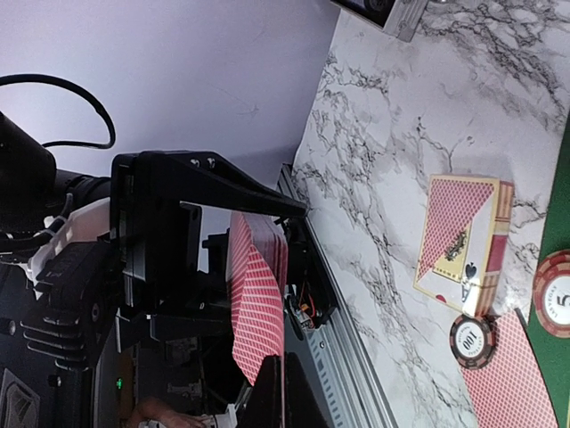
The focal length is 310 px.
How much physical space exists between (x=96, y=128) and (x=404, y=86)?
1.668 feet

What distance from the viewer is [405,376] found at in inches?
9.43

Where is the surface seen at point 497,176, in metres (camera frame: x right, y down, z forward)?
(0.151, -0.024, 0.173)

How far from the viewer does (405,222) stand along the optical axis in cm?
26.8

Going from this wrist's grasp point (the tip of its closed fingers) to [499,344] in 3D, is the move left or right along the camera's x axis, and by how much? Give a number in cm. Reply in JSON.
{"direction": "right", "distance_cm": 14.7}

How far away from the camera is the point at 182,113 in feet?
1.66

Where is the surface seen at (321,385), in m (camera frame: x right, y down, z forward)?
(0.063, 0.251, 0.393)

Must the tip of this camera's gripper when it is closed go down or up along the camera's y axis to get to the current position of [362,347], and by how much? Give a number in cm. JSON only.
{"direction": "down", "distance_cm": 10.1}

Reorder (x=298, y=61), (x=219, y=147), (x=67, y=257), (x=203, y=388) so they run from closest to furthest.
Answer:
(x=67, y=257) → (x=298, y=61) → (x=219, y=147) → (x=203, y=388)

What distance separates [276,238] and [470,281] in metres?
0.14

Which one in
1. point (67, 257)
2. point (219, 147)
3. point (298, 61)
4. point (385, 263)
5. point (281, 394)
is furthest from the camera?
point (219, 147)

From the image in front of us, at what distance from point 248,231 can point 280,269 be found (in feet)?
0.07

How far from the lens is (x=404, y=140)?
271 millimetres

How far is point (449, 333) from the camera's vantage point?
0.20m

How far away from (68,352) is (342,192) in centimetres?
34.8

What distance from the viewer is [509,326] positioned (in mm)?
150

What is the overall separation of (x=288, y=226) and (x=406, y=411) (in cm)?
35.3

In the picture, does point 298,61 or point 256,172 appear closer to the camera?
point 298,61

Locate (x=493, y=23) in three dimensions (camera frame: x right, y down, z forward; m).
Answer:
(0.162, -0.141, 0.160)

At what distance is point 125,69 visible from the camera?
0.42 m

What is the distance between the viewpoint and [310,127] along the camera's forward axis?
49.0 cm

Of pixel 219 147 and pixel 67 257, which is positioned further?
pixel 219 147

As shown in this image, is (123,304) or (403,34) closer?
(123,304)

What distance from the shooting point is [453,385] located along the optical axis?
0.19 m

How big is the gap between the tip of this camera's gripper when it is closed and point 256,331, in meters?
0.03

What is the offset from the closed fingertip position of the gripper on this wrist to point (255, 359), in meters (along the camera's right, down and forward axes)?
(-0.011, 0.012, 0.029)

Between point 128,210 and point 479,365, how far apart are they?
240 millimetres
